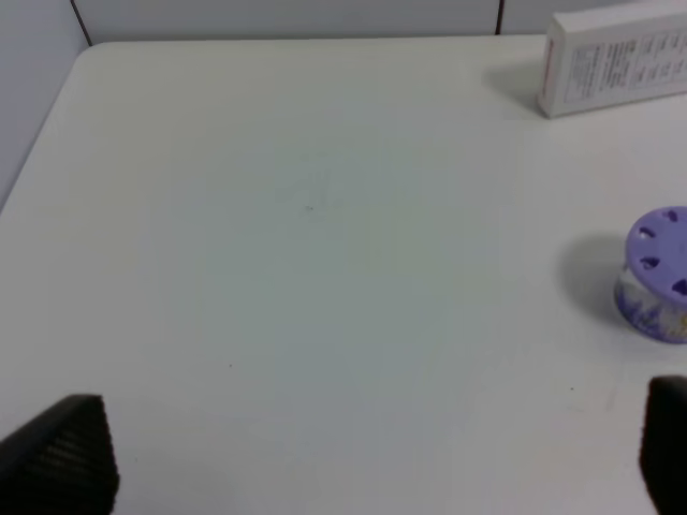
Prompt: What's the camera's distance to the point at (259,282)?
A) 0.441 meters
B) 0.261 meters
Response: A

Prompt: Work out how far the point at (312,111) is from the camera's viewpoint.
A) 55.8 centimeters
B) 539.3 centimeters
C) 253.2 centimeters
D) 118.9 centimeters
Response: A

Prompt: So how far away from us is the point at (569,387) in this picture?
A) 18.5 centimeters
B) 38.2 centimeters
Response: B

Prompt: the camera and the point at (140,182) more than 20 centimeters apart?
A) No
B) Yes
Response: B

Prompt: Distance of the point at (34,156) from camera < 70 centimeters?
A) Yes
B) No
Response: A

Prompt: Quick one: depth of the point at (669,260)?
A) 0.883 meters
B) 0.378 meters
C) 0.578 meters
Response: B

